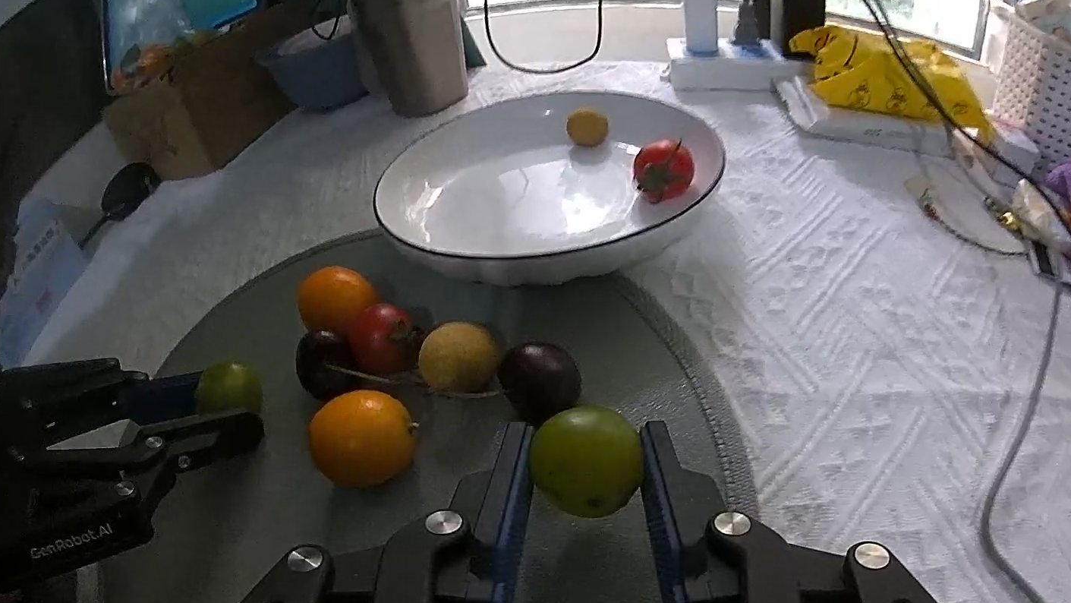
If you use the red tomato at 664,170 as a reference, is the yellow bag at 880,74 on the left or the right in the photo? Answer in JSON.
Answer: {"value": "right"}
Pick the red tomato at 664,170 as your reference: is the steel tumbler to the left or to the right in the frame? Answer in JSON.
Answer: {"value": "left"}
Which way does the red tomato at 664,170 have to go in the picture to reach the power strip? Up or down? Answer in JSON.
Answer: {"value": "up"}
The red tomato at 664,170 is fixed in place. Closer to the camera or farther from it: which way does the steel tumbler have to go to reach it? Answer in JSON.
Answer: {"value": "closer"}
The yellow bag at 880,74 stays where it is. Does the white bowl at 470,209 need to be moved left or right to reach it? Answer in JSON.
Answer: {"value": "right"}
In this image, would the small yellow fruit at 588,126 be right or left of the yellow bag at 880,74? Answer in JSON.
Answer: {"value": "left"}
As the image shows it, is the steel tumbler left or right of the power strip? Answer in JSON.
Answer: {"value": "left"}
